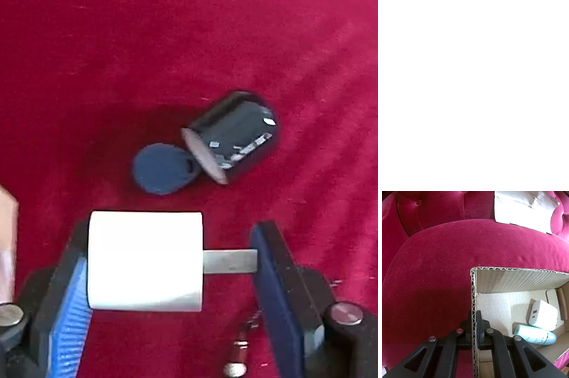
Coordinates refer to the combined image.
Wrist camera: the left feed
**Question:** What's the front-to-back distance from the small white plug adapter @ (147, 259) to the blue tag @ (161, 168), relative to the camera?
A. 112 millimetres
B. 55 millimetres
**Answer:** A

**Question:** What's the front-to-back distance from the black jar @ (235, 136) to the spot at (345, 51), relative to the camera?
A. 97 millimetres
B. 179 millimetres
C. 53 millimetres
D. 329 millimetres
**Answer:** C

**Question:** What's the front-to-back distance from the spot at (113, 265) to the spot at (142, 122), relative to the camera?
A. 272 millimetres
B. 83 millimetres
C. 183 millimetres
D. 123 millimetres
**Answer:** D

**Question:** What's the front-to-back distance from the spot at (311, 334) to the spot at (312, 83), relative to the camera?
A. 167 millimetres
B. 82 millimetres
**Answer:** A

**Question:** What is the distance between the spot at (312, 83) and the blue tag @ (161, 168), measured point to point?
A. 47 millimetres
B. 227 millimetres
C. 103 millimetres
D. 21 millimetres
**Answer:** C

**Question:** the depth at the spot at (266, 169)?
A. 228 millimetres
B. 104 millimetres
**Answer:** A

